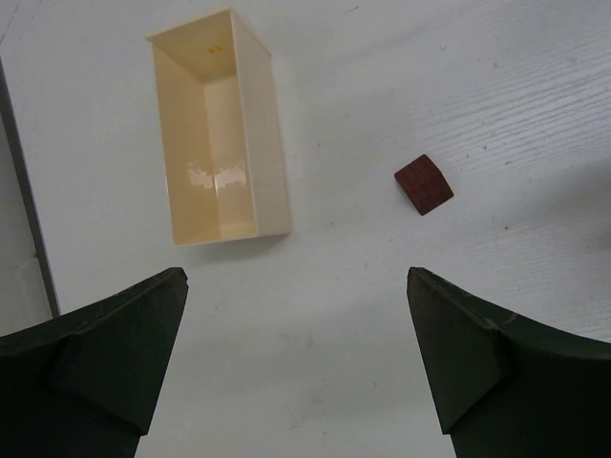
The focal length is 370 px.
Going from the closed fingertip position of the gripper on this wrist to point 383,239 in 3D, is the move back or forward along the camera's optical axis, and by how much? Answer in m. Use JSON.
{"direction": "forward", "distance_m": 0.157}

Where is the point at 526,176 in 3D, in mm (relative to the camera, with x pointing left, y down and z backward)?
(-161, -42, -274)

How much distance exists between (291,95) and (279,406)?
0.28 meters

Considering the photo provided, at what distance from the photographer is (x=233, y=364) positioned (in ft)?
1.16

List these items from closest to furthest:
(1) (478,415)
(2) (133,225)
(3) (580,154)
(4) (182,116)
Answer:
(1) (478,415) < (3) (580,154) < (4) (182,116) < (2) (133,225)

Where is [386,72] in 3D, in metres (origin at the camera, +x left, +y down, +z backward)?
(-0.063, -0.132, -0.302)

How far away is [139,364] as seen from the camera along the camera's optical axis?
112 millimetres

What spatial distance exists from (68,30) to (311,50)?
28.4 cm

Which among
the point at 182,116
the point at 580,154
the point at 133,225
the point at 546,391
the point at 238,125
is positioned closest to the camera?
the point at 546,391

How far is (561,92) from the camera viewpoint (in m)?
0.27

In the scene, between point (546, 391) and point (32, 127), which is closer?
point (546, 391)

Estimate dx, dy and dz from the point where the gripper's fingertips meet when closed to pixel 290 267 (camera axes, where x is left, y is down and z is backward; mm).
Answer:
(10, 13, -183)

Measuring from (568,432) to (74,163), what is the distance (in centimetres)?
47.0

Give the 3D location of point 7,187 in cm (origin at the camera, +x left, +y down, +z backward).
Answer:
(39.6, -6.2, -48.6)

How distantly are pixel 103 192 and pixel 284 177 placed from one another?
20.8cm

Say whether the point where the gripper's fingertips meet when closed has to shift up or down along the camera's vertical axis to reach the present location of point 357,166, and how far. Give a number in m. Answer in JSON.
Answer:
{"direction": "up", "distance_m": 0.073}

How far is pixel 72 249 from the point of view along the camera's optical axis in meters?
0.41

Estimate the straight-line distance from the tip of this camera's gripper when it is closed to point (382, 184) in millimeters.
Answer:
179

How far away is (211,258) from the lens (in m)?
0.36

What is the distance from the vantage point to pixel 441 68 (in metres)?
0.29

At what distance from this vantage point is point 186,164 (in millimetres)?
309

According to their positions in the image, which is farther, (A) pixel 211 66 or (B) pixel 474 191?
(A) pixel 211 66

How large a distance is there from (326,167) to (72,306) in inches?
12.84

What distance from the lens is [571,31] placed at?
0.860 feet

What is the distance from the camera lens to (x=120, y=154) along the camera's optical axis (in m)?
0.39

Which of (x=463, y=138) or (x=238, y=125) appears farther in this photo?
(x=238, y=125)

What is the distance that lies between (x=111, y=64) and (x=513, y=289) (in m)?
0.43
